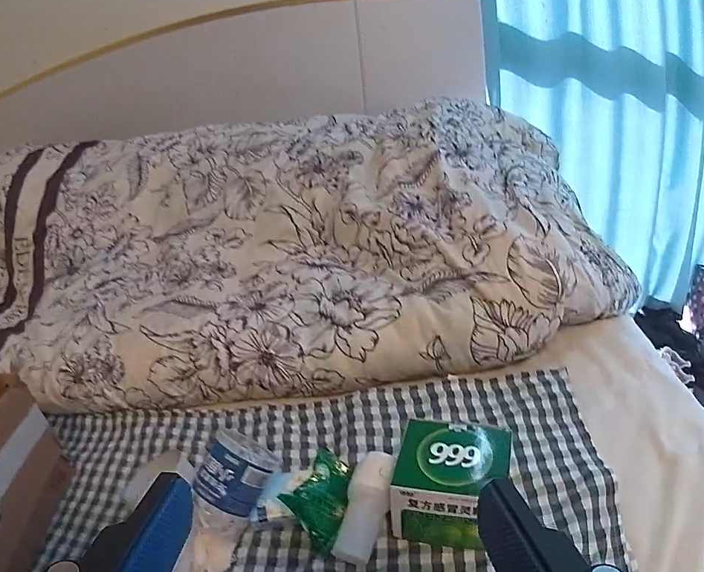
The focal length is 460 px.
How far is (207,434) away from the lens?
0.50 m

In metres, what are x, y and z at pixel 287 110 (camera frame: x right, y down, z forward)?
(-0.169, -0.482, 1.179)

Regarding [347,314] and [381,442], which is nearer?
[381,442]

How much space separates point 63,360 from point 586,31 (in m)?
1.52

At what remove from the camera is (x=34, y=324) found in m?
0.64

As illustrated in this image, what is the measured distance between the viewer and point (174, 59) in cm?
110.9

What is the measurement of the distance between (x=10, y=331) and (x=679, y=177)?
73.67 inches

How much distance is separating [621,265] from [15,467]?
82.8cm

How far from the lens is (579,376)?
0.49 m

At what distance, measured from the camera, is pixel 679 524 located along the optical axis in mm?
292

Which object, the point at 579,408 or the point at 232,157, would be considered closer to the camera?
the point at 579,408

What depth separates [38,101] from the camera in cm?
112.8

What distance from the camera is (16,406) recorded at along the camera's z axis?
369mm

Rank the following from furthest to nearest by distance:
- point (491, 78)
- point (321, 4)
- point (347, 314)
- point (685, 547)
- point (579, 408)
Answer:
point (491, 78)
point (321, 4)
point (347, 314)
point (579, 408)
point (685, 547)

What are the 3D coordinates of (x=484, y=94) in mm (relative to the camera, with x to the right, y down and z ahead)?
(360, -535, 1154)

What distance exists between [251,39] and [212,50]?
0.11m

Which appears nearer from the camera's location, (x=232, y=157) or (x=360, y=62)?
(x=232, y=157)

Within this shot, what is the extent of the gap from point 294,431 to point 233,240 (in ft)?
1.13

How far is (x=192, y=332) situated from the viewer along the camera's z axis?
54.3cm

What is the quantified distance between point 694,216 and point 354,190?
1372 mm

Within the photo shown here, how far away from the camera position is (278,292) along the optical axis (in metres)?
0.58

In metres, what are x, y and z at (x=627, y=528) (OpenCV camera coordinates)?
(0.245, 0.199, 0.306)

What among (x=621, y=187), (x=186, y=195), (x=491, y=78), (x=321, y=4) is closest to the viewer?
(x=186, y=195)
